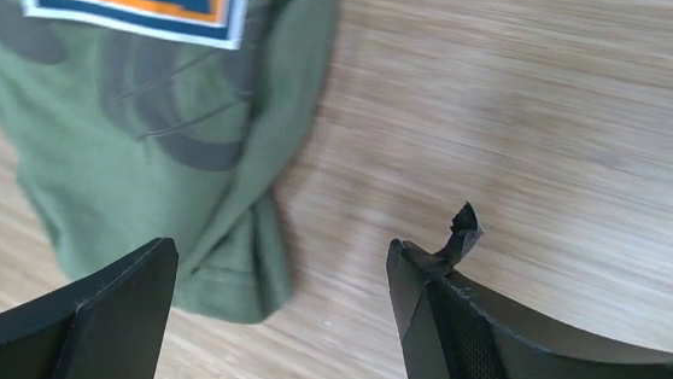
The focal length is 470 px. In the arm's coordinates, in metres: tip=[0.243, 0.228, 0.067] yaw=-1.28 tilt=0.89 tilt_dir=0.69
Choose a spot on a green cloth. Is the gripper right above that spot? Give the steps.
Green cloth: at (146, 139)
Where the gripper would land: (338, 227)
Offset right in the picture ≈ -0.051 m
Offset up in the picture ≈ 0.036 m
Picture right, in the arm's axes = (cos(yaw), sin(yaw)) = (cos(-1.28), sin(-1.28)) = (0.287, -0.958)
Picture up, in the arm's axes = (-sin(yaw), cos(yaw)) = (0.958, 0.287)
Move = offset right · picture right + offset up · picture up = -0.051 · (0.287, -0.958) + 0.036 · (0.958, 0.287) = (0.020, 0.059) m
New position = tip + move = (0.243, 0.228) + (0.020, 0.059) = (0.263, 0.287) m
Distance to move = √(0.020² + 0.059²) = 0.062 m
Lined up (within 0.02 m)? 0.062 ≥ 0.02, so no
